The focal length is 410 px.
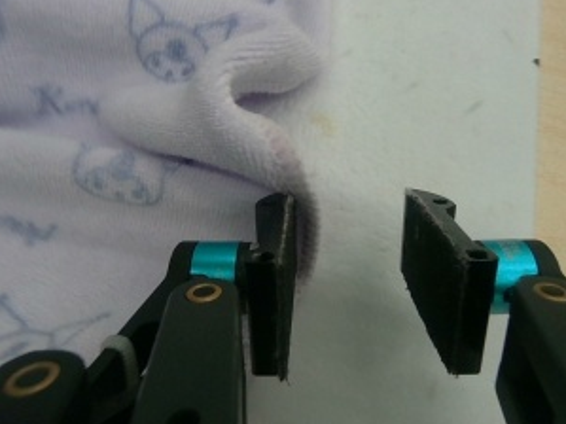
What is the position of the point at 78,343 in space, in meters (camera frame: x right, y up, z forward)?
(-0.042, -0.027, 0.088)

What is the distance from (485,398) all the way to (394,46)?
121 millimetres

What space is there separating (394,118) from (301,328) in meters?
0.077

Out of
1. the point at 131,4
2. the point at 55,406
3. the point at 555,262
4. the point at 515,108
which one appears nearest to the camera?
the point at 55,406

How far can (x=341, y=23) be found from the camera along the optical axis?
0.509ft

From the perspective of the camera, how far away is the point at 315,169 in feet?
0.420

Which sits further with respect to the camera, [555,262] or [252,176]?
[252,176]

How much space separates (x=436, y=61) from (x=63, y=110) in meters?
0.124

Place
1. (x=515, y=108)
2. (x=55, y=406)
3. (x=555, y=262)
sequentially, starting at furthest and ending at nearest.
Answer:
(x=515, y=108)
(x=555, y=262)
(x=55, y=406)

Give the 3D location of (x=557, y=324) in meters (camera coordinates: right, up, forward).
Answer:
(0.041, -0.017, 0.059)

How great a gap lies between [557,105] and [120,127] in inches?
6.76

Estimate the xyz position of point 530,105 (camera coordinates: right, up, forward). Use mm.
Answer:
(90, 39, 143)

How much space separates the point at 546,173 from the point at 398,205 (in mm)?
74

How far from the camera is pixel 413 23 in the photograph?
0.157 metres

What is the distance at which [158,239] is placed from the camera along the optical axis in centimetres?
9.7

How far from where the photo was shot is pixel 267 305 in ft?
0.237

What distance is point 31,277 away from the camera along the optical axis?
0.306 ft

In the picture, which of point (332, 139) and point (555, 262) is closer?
point (555, 262)

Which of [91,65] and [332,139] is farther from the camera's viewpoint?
[332,139]

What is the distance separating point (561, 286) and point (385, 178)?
6.6 centimetres

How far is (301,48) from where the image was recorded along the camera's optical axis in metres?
0.124

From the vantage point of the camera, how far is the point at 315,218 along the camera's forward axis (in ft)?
0.386

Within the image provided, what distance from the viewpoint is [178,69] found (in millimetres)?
121
